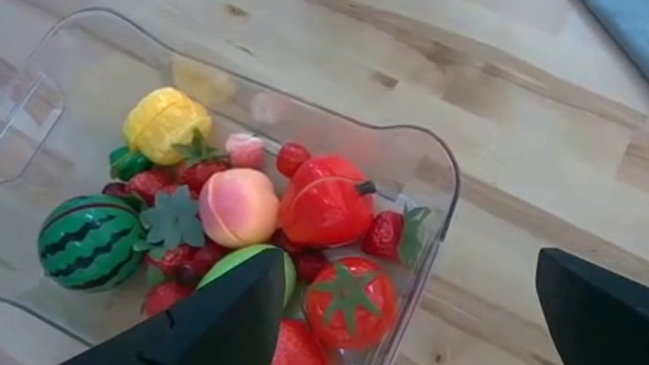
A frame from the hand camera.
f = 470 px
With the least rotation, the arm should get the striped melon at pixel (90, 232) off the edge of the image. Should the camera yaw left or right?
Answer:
right
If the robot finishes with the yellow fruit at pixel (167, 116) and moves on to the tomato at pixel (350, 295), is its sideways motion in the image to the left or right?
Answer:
right
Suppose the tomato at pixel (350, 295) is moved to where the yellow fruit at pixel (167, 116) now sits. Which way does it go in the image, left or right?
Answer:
left
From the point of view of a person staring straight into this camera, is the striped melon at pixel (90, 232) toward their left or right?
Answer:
right
